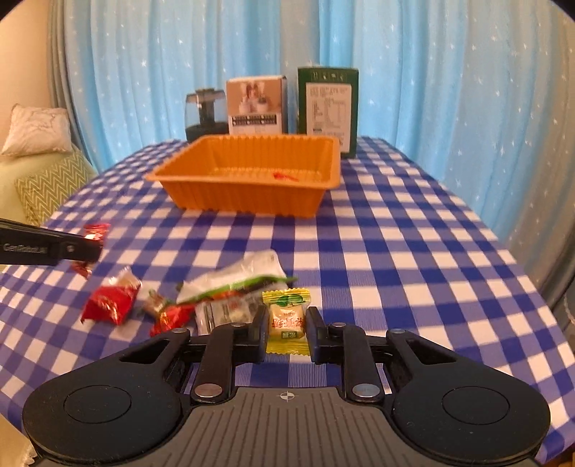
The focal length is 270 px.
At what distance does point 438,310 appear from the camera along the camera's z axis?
22.3 centimetres

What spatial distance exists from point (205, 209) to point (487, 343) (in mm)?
393

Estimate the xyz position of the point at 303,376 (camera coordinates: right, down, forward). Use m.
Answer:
(0.012, 0.094, 0.181)

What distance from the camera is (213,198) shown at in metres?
0.362

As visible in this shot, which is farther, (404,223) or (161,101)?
(161,101)

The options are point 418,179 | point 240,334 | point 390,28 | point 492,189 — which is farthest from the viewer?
point 492,189

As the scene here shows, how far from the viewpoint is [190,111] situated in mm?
630

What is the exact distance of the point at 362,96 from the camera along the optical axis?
2.330 ft

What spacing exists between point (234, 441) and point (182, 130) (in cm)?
116.7

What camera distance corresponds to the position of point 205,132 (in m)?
0.635

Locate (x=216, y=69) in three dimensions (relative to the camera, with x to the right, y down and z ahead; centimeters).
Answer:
(-25.8, -64.7, 78.6)

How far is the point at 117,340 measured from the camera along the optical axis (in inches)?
7.84

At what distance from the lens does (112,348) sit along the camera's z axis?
191 millimetres

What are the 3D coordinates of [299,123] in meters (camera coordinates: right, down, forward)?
(0.024, -0.261, 0.516)

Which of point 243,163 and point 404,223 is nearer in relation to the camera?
point 404,223

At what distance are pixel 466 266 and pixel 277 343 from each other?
0.261 metres

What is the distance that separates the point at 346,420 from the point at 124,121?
1.448m

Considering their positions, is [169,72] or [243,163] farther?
[169,72]

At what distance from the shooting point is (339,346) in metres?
0.088

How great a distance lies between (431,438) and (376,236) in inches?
11.91

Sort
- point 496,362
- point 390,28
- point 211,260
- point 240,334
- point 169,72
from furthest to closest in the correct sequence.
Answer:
point 169,72, point 390,28, point 211,260, point 496,362, point 240,334

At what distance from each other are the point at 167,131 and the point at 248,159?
77.3 cm

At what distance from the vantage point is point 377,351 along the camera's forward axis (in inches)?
3.26
